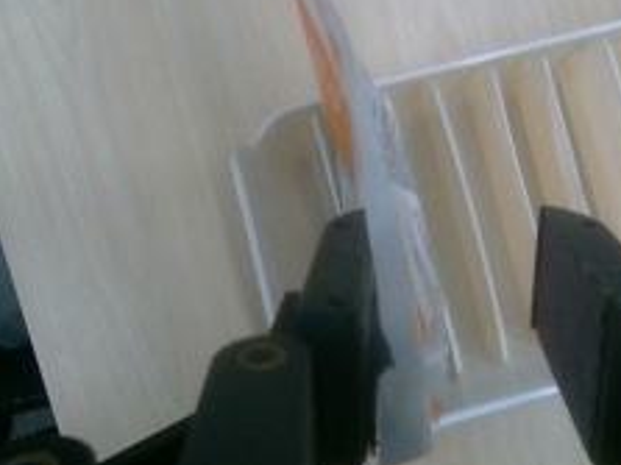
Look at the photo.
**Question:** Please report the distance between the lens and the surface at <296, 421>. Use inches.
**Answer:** I'd estimate 2.4 inches.

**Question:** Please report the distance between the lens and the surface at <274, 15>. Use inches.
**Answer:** I'd estimate 12.8 inches.

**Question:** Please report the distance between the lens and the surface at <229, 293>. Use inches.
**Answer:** I'd estimate 12.9 inches.

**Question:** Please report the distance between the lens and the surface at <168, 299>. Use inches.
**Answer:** I'd estimate 13.0 inches.

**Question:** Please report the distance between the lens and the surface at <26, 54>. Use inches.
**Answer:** I'd estimate 13.3 inches.

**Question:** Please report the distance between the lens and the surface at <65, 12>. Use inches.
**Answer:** I'd estimate 13.2 inches.

